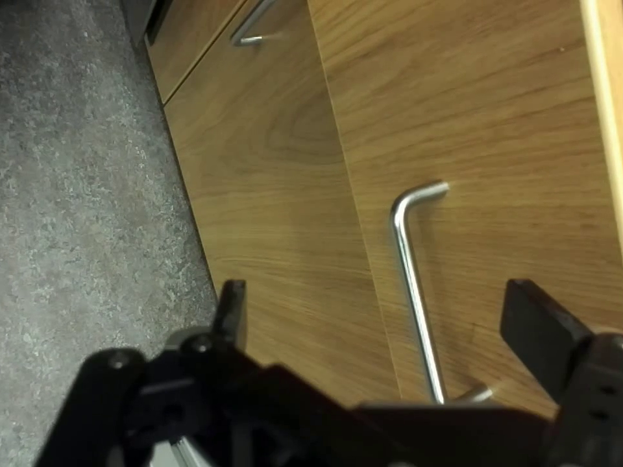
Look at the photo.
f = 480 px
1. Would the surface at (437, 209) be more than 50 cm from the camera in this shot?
No.
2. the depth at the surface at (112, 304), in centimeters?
Approximately 84.2 cm.
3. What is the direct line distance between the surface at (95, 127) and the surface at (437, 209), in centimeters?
Approximately 76.2 cm.
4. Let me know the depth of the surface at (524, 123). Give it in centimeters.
Approximately 17.9 cm.
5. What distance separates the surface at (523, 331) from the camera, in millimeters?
Approximately 151 mm.
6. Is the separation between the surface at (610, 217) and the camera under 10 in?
Yes.
